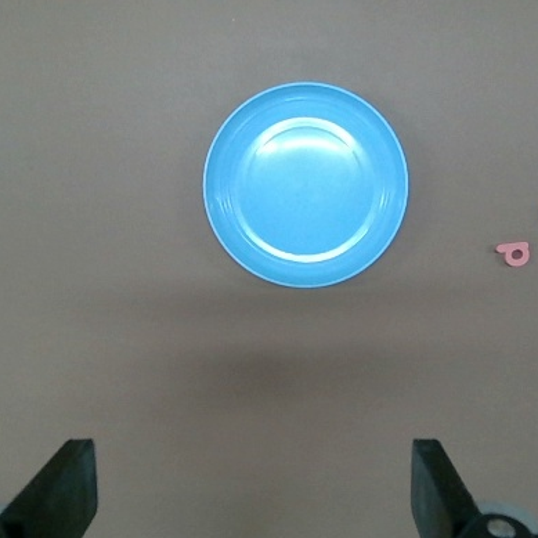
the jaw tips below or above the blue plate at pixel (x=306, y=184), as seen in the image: below
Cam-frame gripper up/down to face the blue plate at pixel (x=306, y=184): up
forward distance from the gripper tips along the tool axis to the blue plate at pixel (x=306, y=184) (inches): 15.0
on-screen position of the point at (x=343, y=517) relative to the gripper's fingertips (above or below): below
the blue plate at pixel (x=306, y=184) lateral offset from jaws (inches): right: 1.0
